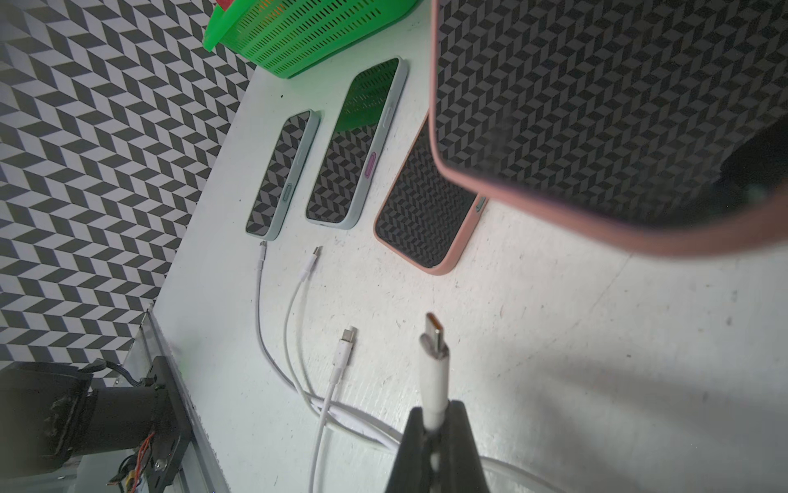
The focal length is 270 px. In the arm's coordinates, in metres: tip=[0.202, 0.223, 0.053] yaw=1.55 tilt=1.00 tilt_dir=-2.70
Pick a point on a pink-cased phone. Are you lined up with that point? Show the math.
Pink-cased phone: at (431, 213)
Where the gripper would land if it went straight down: (468, 402)
Offset right in the picture ≈ -0.012 m
Offset up in the picture ≈ 0.096 m
Picture right, in the arm's axes = (cos(yaw), sin(yaw)) = (cos(1.55), sin(1.55)) = (0.021, 1.000)
Picture up, in the arm's axes = (-sin(yaw), cos(yaw)) = (-1.000, 0.021)
Move = offset right × picture right + offset up × picture up = -0.012 × (0.021, 1.000) + 0.096 × (-1.000, 0.021) = (-0.096, -0.010) m
New position = tip + move = (0.202, 0.223) + (-0.096, -0.010) = (0.106, 0.213) m
Length of the move = √((-0.096)² + (-0.010)²) = 0.097 m
Lined up (within 0.02 m)? 0.097 ≥ 0.02, so no
